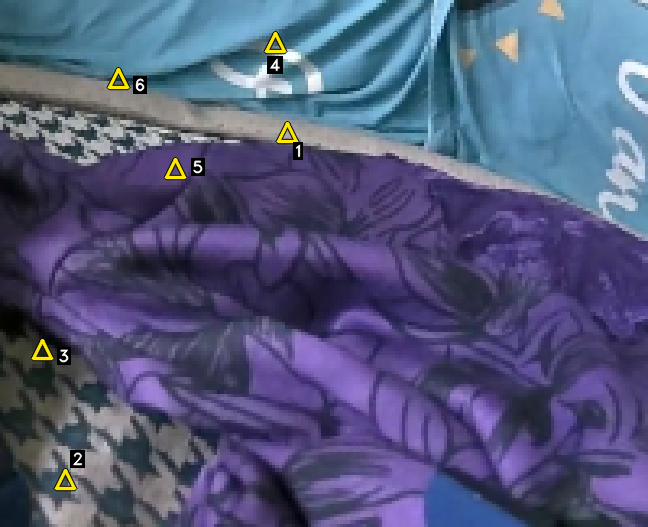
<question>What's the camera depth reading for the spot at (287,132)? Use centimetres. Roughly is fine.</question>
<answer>41 cm</answer>
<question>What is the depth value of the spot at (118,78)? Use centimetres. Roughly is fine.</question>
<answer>41 cm</answer>
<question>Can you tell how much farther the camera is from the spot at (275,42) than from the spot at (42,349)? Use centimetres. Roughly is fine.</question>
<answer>16 cm</answer>
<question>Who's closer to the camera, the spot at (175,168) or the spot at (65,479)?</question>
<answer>the spot at (65,479)</answer>
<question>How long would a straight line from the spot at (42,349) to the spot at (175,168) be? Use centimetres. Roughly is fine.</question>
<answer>10 cm</answer>
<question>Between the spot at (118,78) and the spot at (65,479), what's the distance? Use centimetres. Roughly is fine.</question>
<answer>29 cm</answer>
